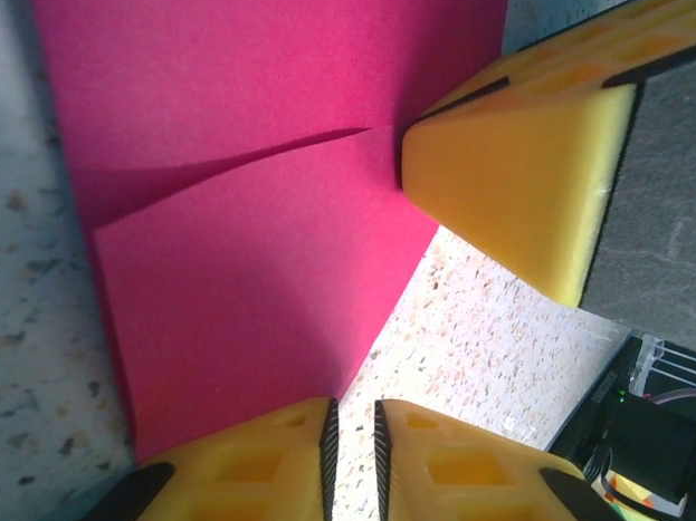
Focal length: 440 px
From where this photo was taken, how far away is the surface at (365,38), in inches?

2.9 inches

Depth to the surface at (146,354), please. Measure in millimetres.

60 millimetres

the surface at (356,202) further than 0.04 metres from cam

Yes

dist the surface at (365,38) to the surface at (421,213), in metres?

0.039 metres

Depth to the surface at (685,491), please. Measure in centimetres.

29.3 centimetres

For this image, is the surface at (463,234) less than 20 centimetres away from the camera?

Yes

